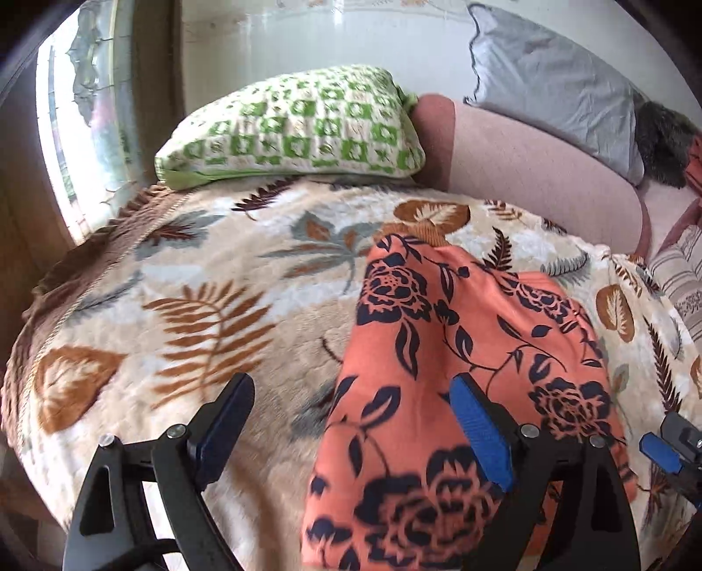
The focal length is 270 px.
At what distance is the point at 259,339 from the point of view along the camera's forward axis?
21.6 centimetres

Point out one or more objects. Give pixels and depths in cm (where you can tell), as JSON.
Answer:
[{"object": "green-and-white checked pillow", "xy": [294, 128], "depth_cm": 37.9}, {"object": "leaf-patterned blanket", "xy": [184, 299], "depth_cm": 24.4}, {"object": "window", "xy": [84, 119]}, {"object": "pink bolster", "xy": [540, 171], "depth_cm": 44.7}, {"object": "grey pillow", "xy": [557, 75]}, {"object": "striped cloth", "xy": [680, 272]}]

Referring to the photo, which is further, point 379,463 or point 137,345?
point 137,345

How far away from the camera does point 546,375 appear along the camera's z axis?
0.159 m

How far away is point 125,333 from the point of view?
20.2 cm

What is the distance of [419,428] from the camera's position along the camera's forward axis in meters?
0.121

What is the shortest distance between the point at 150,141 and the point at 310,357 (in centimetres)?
100.9

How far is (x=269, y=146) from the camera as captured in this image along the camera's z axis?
38.6 centimetres

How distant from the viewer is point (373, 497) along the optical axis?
0.334 feet

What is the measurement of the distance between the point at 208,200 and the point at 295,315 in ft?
1.074

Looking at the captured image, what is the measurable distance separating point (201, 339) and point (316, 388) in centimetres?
10.9

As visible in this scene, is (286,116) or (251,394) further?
(286,116)

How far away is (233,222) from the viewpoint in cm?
35.8

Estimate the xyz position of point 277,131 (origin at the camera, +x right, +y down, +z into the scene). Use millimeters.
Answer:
(-123, -288, 377)

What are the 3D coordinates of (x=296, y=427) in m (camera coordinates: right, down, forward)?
(-0.036, 0.085, 0.166)

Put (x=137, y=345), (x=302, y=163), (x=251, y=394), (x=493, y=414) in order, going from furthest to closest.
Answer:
1. (x=302, y=163)
2. (x=137, y=345)
3. (x=251, y=394)
4. (x=493, y=414)

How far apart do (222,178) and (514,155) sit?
617mm

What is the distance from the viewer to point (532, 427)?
7.0cm
